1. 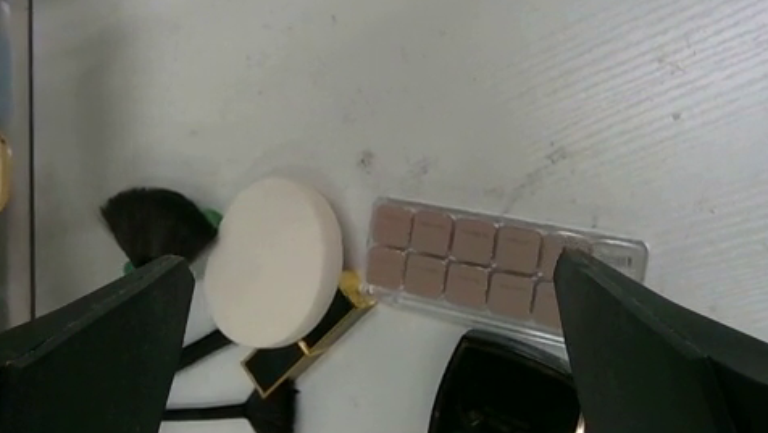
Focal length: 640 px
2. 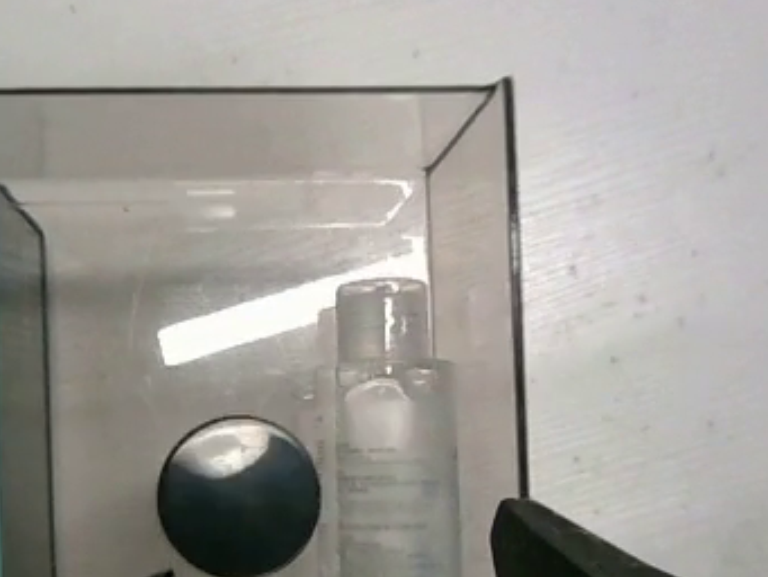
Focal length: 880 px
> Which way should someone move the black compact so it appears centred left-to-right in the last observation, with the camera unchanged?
Right
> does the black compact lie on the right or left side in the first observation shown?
Right
